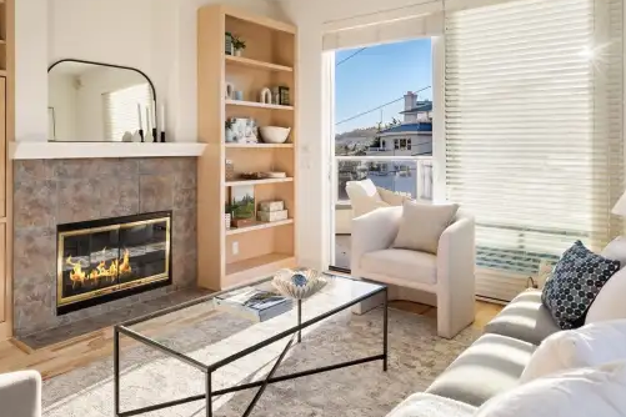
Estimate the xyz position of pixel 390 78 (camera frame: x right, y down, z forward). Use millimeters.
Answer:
(734, -1241, 4789)

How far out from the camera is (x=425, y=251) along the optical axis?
3.68 m

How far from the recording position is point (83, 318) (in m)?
3.60

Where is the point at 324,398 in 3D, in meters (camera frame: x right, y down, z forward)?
(0.05, 0.93, 2.50)

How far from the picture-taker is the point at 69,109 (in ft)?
11.7

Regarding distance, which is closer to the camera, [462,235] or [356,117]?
[462,235]

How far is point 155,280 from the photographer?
414 centimetres

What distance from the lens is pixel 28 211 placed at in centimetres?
327

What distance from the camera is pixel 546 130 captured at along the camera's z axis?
12.4ft

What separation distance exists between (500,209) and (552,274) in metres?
1.70

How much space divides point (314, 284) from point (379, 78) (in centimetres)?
281

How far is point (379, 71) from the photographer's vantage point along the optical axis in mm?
4879

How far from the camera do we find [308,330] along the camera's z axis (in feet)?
11.1

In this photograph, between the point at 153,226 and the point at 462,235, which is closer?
the point at 462,235

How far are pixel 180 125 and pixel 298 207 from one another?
1493 mm

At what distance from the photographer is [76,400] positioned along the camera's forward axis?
2.44 meters

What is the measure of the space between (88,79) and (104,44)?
1.10 feet

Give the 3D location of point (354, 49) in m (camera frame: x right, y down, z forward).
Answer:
(0.40, -1.53, 4.83)

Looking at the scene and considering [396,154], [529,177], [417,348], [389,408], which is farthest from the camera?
[396,154]

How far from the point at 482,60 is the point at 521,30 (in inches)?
13.5

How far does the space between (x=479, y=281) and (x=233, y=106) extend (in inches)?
107

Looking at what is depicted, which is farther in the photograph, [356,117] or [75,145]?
[356,117]

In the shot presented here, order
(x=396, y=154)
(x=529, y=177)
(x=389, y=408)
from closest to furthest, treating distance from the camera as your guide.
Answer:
(x=389, y=408)
(x=529, y=177)
(x=396, y=154)
